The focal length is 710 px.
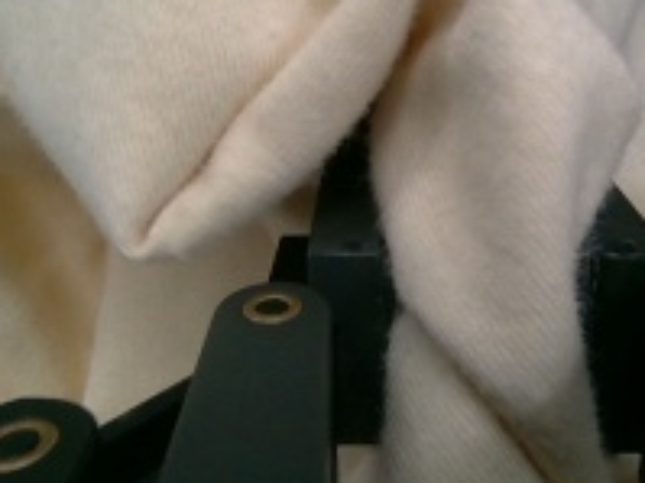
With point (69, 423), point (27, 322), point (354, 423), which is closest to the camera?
point (69, 423)

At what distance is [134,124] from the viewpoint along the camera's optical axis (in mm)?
83

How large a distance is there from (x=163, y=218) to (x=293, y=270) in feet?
0.073

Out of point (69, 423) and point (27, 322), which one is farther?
point (27, 322)

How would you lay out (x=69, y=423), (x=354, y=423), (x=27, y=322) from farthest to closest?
1. (x=27, y=322)
2. (x=354, y=423)
3. (x=69, y=423)

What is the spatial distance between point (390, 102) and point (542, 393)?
39mm

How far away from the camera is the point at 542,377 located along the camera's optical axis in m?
0.074

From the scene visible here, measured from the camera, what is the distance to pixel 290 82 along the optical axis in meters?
0.080

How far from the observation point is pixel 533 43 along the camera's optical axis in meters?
0.072

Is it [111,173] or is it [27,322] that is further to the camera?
[27,322]

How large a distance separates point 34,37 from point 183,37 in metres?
0.020

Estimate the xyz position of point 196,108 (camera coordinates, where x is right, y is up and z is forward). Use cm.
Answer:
(-1.4, 1.6, 8.2)

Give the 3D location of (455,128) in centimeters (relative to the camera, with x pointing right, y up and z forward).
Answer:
(1.5, 1.3, 7.8)

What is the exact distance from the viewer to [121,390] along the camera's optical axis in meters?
0.157

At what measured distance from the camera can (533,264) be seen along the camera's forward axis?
0.241ft

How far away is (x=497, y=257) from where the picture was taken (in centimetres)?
7.5

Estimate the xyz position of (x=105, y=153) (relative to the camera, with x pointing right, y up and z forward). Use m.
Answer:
(-0.025, 0.010, 0.084)

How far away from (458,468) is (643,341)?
2.6 centimetres

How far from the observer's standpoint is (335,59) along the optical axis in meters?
0.079

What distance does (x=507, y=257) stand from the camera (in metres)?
0.074

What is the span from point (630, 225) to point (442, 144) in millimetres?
27
